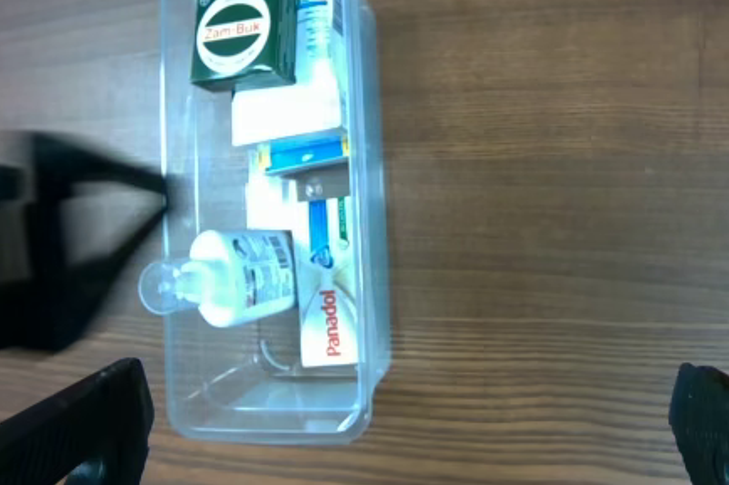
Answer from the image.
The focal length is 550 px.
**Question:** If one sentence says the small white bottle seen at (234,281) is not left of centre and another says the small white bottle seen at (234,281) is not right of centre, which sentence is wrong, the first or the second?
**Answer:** the first

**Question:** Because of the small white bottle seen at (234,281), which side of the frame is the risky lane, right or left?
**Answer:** left

